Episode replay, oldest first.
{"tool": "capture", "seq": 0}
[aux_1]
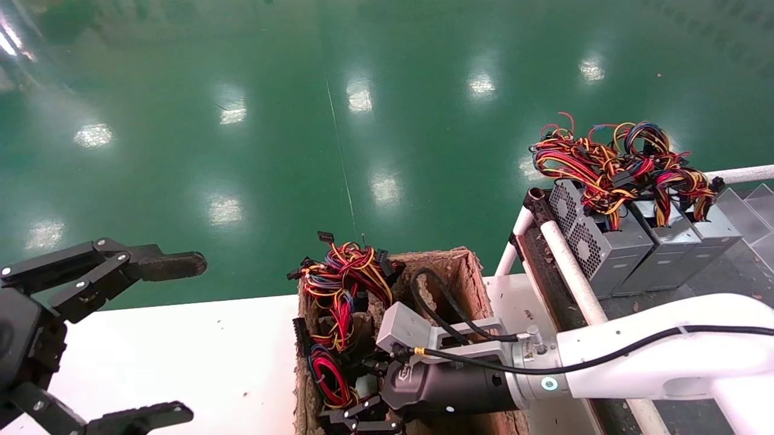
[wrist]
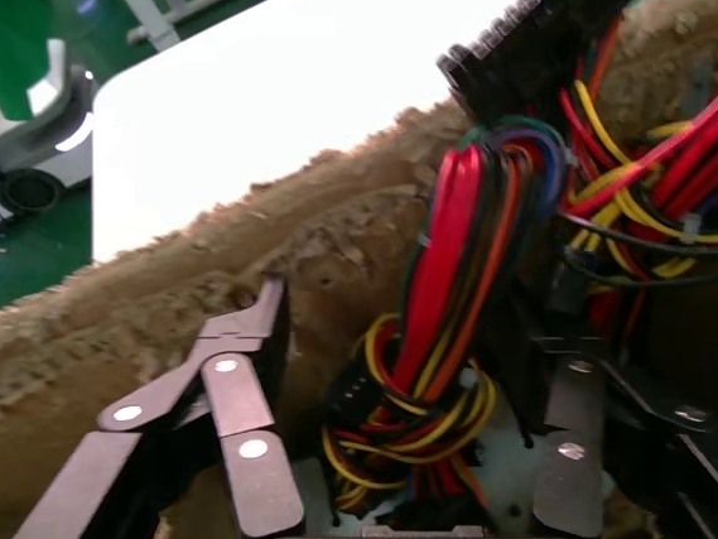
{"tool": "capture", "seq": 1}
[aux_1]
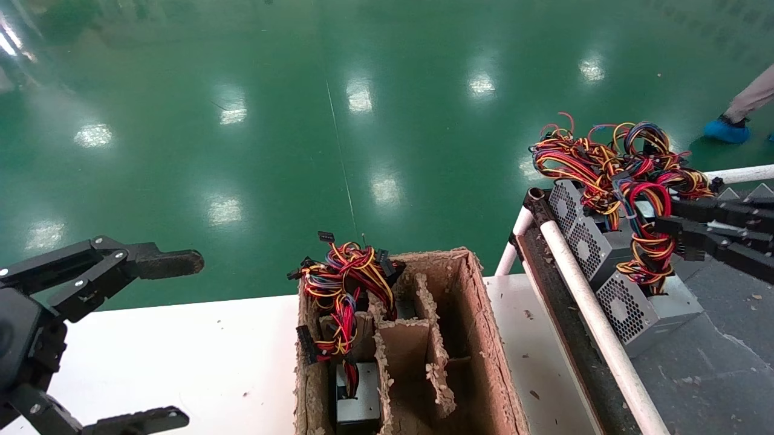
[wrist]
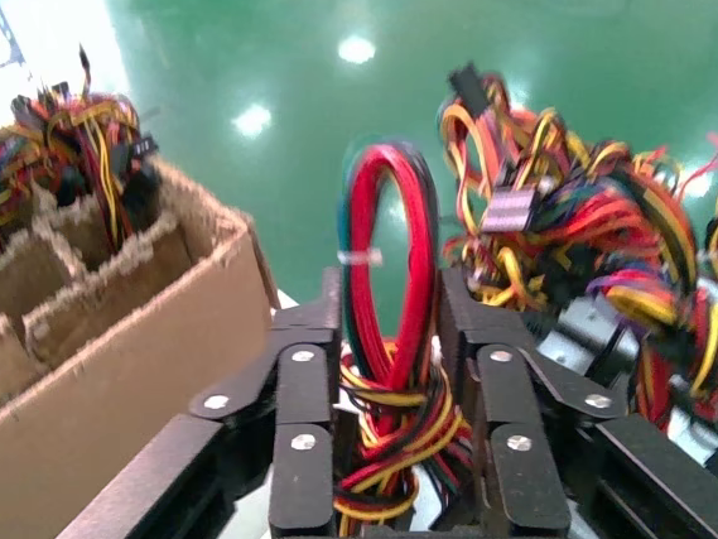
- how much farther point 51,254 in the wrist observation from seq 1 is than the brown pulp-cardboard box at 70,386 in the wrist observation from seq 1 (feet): 0.4
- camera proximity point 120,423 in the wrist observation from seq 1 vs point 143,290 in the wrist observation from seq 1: point 120,423 in the wrist observation from seq 1
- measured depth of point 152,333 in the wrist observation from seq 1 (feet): 1.2
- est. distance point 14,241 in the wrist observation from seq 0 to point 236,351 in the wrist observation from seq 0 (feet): 6.6
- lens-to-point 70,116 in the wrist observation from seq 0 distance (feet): 5.5
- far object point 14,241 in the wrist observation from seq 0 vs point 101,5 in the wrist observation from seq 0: point 101,5 in the wrist observation from seq 0
